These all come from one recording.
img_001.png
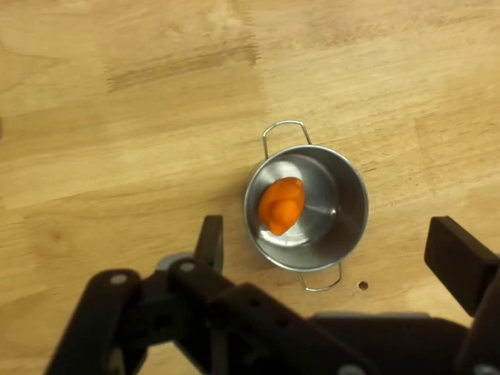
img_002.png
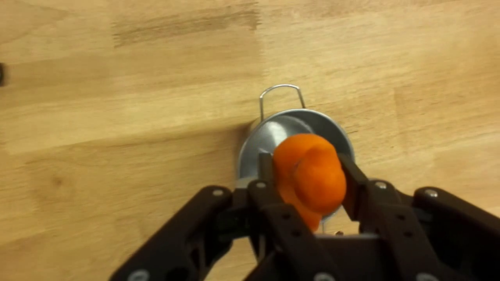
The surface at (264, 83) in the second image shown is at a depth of 27.7 cm.
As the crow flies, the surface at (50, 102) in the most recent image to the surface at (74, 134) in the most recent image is 3.3 cm.
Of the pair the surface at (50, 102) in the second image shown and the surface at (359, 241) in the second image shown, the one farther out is the surface at (50, 102) in the second image shown.
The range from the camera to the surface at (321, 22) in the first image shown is 34.0 cm.
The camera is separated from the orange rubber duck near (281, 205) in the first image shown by 29.7 cm.
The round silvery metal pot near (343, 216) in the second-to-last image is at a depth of 33.0 cm.
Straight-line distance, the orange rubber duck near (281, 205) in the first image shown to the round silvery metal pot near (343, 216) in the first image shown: 6.6 cm.
